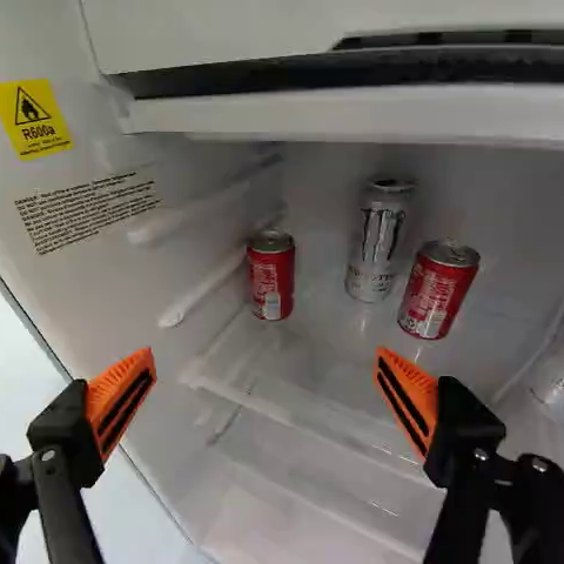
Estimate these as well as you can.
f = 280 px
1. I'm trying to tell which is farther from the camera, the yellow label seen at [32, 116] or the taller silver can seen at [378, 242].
taller silver can
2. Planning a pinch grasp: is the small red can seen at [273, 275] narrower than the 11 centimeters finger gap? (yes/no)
yes
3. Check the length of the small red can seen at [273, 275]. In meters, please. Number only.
0.111
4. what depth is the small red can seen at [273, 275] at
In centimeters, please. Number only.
32.1
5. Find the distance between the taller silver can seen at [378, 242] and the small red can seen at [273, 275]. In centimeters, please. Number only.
13.1
